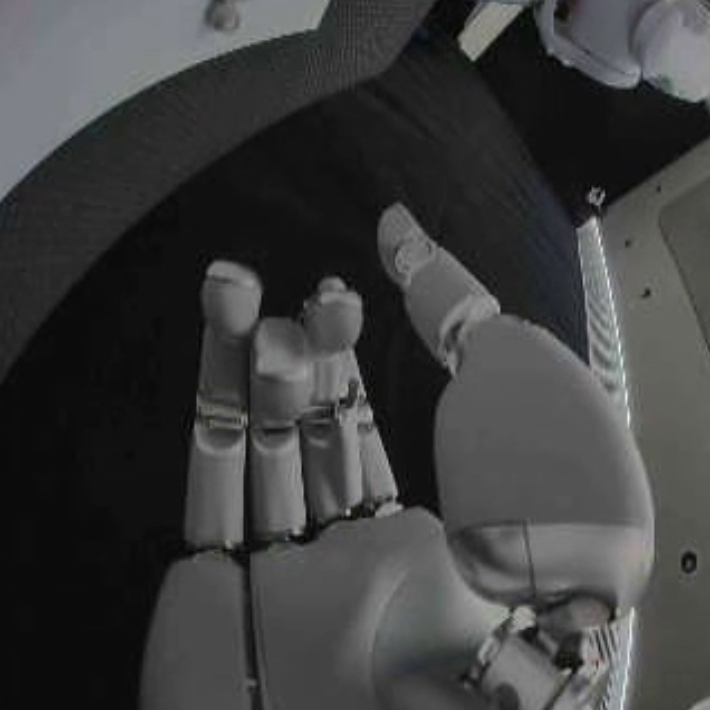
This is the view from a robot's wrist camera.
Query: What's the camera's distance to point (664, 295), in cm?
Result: 137.1 cm
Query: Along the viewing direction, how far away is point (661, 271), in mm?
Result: 1435 mm
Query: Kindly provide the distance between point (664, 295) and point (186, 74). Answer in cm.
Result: 259.9 cm
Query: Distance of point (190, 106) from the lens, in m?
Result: 0.209 m
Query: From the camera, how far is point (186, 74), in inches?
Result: 7.1 in
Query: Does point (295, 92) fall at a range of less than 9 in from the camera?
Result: nope
